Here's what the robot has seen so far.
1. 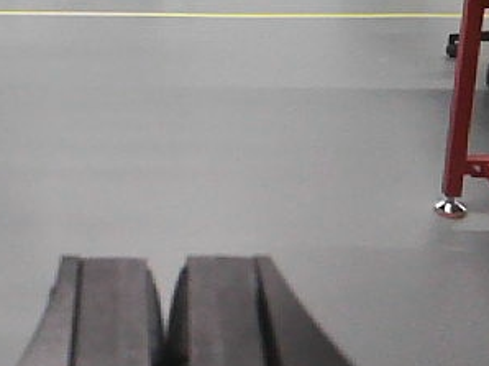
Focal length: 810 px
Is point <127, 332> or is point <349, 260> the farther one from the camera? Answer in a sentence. My answer is point <349, 260>.
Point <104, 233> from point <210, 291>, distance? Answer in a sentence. That's roughly 189 cm.
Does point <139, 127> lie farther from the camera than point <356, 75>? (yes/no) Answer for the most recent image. No.
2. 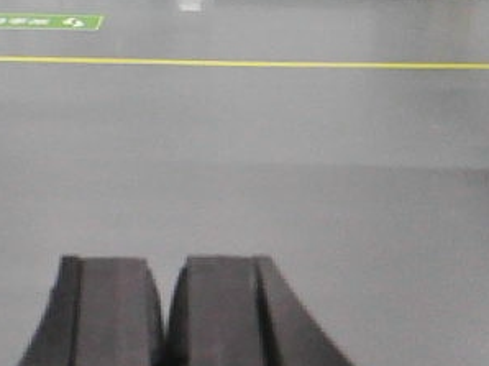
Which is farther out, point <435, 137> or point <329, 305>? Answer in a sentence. Point <435, 137> is the more distant one.
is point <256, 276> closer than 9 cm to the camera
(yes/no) No.
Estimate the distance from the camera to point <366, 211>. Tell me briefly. 221 cm or so.
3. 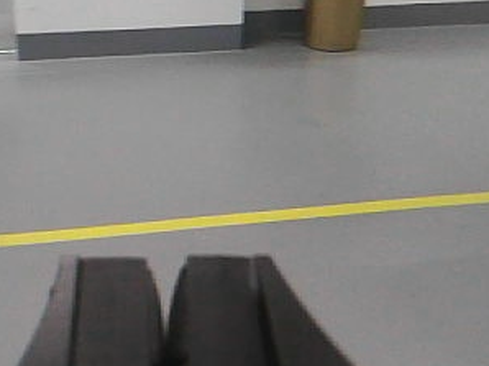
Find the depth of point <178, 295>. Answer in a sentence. It's about 12 cm away.
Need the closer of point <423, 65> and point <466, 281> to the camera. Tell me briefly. Point <466, 281>, I think.
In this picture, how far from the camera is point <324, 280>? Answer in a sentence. I'd say 188 cm.
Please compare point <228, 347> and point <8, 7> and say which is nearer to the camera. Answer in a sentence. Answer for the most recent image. Point <228, 347> is the nearer one.
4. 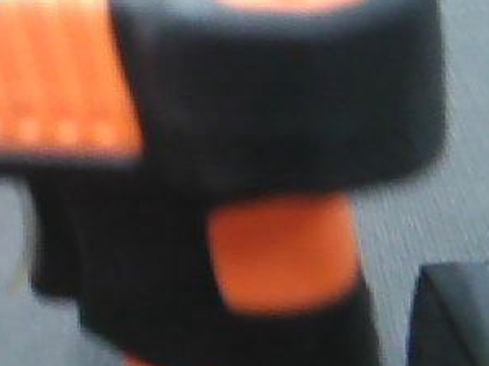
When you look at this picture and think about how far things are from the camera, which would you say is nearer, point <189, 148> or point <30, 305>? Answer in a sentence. Point <189, 148> sits closer.
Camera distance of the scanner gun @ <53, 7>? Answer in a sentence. It's about 9 cm away.
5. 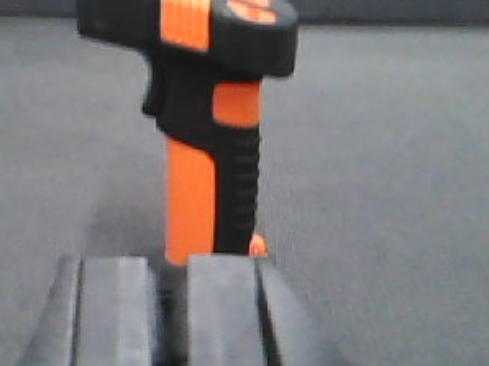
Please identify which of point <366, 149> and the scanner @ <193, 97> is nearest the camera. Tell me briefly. Closer: the scanner @ <193, 97>
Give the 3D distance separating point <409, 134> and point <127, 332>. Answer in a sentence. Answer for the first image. They're about 256 cm apart.
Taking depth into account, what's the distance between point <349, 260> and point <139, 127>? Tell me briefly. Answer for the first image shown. Close to 92 cm.
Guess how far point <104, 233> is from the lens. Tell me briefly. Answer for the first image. Looks like 197 cm.
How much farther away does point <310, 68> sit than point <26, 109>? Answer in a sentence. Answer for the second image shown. That's about 53 cm.
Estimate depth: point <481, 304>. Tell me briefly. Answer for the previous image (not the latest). Close to 10 cm.
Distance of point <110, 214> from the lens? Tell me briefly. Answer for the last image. Depth: 51 cm.
